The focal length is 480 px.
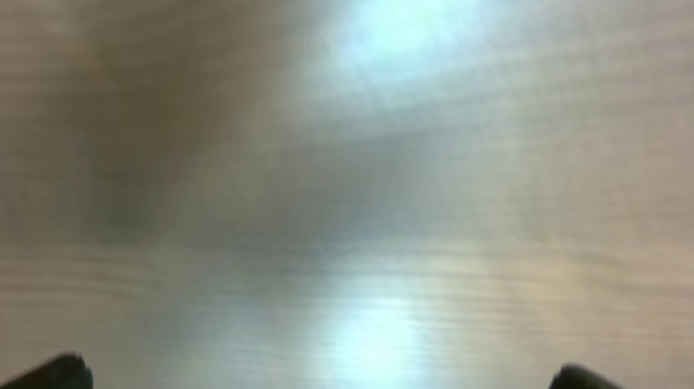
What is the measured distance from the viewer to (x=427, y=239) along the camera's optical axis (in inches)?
8.13

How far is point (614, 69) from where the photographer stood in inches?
7.50

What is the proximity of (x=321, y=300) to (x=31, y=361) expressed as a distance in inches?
5.34

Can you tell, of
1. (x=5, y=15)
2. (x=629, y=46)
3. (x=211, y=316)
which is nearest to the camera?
(x=5, y=15)

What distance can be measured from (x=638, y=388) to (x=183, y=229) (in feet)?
0.764

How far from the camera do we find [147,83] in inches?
6.94

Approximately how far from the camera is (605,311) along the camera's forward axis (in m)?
0.226

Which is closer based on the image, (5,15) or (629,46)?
(5,15)

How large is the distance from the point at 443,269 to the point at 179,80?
133 mm

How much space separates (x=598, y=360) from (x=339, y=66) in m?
0.186

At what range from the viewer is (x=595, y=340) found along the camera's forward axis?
0.757ft

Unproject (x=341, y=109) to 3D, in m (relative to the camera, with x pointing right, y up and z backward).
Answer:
(-0.002, 0.032, -0.186)

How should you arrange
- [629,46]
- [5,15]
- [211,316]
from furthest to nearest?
1. [211,316]
2. [629,46]
3. [5,15]

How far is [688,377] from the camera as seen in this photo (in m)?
0.243

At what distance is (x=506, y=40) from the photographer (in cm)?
18.4

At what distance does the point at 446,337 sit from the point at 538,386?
57 mm

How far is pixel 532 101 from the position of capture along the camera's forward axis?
19.2 cm

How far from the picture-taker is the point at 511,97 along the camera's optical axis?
0.625 feet

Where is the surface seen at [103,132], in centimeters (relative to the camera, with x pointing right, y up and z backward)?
(-9.3, 2.4, -18.0)

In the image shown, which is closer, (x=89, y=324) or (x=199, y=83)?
(x=199, y=83)

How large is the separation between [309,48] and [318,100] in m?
0.019

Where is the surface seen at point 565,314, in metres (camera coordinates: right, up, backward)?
(0.100, -0.055, -0.225)

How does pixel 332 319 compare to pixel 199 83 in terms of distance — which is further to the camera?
pixel 332 319
